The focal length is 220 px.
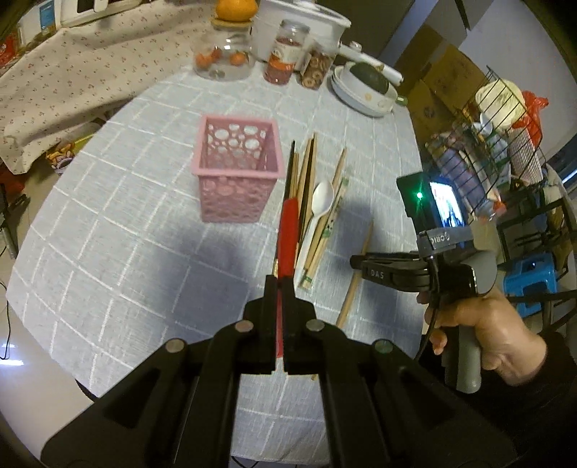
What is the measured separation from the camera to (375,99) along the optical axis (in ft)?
1.302

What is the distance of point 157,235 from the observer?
225 millimetres

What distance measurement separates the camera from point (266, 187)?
0.197 m

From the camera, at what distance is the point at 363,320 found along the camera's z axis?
0.254 m

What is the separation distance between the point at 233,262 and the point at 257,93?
1.065 ft

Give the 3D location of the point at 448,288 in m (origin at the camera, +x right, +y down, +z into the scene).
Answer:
(0.126, 0.045, 0.125)

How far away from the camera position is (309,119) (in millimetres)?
378

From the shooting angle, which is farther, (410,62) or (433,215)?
(410,62)

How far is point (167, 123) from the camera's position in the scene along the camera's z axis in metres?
0.288

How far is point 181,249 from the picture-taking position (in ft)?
0.749

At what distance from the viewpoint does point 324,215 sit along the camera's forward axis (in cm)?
29.3

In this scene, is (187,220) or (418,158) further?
(418,158)

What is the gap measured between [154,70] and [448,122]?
1.261m

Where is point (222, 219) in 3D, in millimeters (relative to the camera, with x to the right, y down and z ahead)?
(-64, -9, 248)

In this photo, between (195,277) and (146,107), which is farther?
(146,107)

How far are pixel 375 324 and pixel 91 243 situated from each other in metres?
0.375

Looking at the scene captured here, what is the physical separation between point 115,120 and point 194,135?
15.9cm

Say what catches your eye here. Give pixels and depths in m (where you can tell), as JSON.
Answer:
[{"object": "red plastic spoon", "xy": [287, 238], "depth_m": 0.126}, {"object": "bench", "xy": [531, 280]}, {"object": "pink perforated basket", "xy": [236, 176], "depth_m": 0.174}, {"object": "white plastic spoon", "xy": [321, 200], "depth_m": 0.299}]
